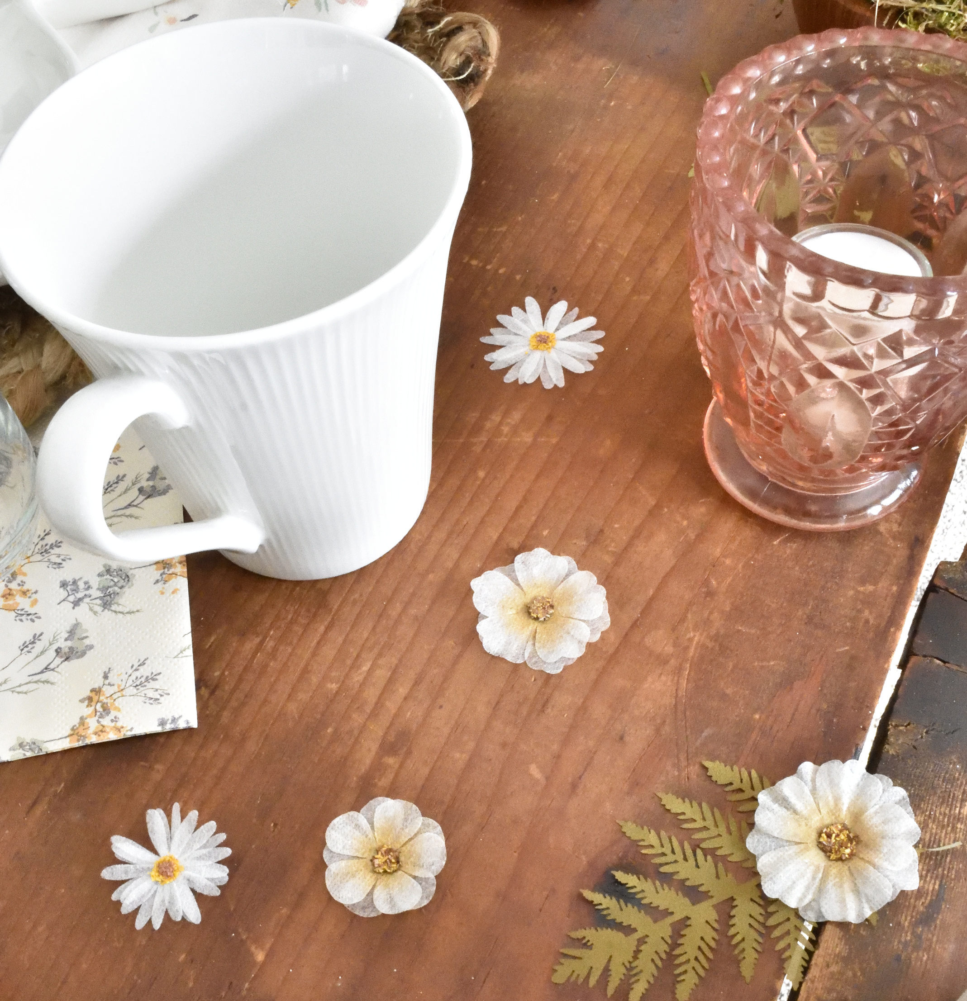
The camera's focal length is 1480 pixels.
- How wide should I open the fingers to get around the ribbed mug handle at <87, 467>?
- 39 millimetres
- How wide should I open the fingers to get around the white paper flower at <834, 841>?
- 41 millimetres
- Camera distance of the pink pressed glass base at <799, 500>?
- 425 millimetres
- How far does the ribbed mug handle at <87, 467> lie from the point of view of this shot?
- 323 millimetres
